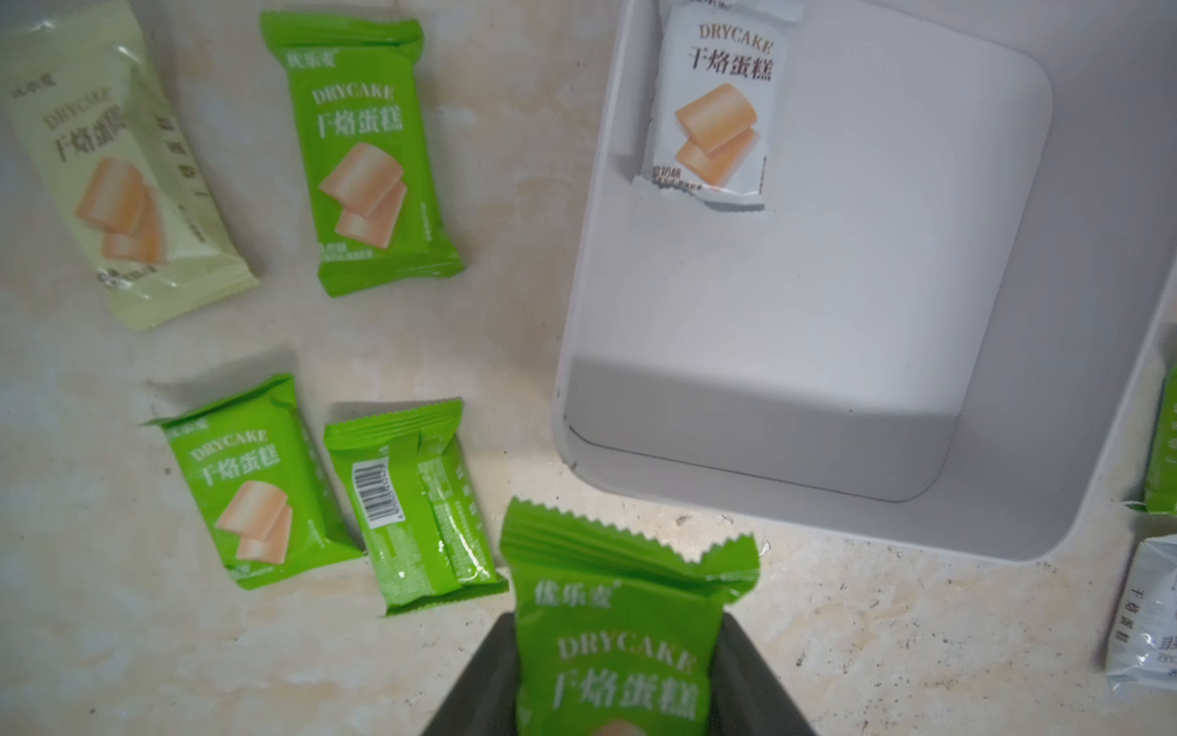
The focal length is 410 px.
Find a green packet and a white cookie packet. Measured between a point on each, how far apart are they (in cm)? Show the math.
Green packet: at (618, 609), depth ≈ 7.6 cm
White cookie packet: at (725, 39), depth ≈ 14.3 cm
Difference across the image ≈ 15.6 cm
Depth difference = 14.3 - 7.6 = 6.7 cm
Total distance = sqrt(difference across the image^2 + depth difference^2) = sqrt(15.6^2 + 6.7^2) = 17.0 cm
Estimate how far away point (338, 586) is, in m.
0.18
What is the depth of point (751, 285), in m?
0.17
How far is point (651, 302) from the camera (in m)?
0.17
